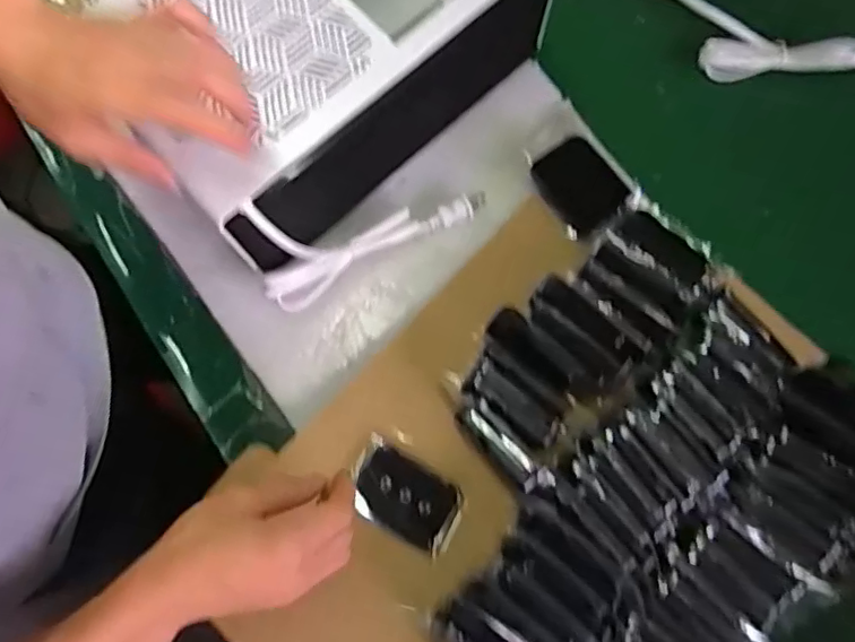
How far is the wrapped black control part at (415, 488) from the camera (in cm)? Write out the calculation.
Edges: (355, 464), (455, 528)
Real size ≈ 9.7 cm
Size in the image = √((455 - 355)² + (528 - 464)²) = 119 px
Focal length ≈ 650 px
Depth = focal length · real size / size in the image = 650 · 9.7 / 119 = 53.0 cm
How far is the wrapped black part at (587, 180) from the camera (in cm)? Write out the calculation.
Edges: (550, 148), (611, 220)
Real size ≈ 8.4 cm
Size in the image = √((611 - 550)² + (220 - 148)²) = 94 px
Depth = focal length · real size / size in the image = 650 · 8.4 / 94 = 58.1 cm
